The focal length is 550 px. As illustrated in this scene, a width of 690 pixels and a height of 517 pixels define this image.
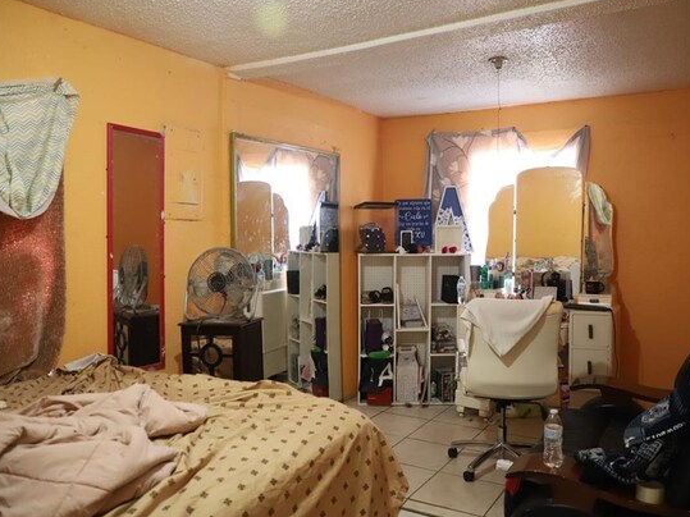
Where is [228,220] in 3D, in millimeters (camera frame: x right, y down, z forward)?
(-746, -243, 3569)

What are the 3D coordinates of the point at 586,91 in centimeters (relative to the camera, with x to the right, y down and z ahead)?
(182, -125, 405)

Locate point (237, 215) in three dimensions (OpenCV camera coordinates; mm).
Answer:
(-698, -280, 3618)

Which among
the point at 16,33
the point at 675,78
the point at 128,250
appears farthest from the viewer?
the point at 675,78

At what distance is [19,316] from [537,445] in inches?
89.8

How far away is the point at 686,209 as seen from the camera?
399cm

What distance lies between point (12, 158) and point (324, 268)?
246 cm

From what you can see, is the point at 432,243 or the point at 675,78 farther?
the point at 432,243

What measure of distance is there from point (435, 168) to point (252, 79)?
1.88m

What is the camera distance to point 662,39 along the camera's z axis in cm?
297

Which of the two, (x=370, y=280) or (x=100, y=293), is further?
(x=370, y=280)

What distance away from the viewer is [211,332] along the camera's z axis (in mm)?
3082

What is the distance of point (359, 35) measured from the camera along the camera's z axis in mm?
2918

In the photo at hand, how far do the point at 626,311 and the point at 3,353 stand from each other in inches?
160

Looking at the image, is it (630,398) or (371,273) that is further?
(371,273)

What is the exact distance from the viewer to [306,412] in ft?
6.81

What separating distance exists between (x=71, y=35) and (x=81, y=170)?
0.65 m

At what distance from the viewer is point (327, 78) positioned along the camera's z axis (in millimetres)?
3863

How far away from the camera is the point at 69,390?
89.2 inches

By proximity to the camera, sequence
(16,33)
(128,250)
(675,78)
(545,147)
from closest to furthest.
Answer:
(16,33)
(128,250)
(675,78)
(545,147)

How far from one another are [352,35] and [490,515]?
254 centimetres

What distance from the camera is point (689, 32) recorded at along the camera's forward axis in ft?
9.43

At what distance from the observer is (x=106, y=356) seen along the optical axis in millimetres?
2630
